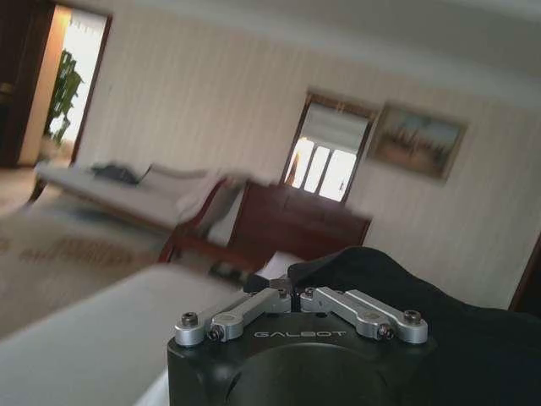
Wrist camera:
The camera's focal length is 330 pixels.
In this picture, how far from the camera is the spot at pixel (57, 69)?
The spot at pixel (57, 69) sits 3.91 metres from the camera.
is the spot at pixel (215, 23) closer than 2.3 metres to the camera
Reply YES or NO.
NO.
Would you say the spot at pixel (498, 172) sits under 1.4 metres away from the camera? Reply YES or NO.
NO.
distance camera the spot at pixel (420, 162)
The distance between the lens and the spot at pixel (420, 162) is 3.15 metres.
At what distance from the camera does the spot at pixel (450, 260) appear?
In camera coordinates, the spot at pixel (450, 260) has a depth of 3.16 metres.
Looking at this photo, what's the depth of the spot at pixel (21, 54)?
As far as I can tell, the spot at pixel (21, 54) is 3.57 metres from the camera.
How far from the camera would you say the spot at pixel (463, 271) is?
The spot at pixel (463, 271) is at a depth of 3.14 metres.
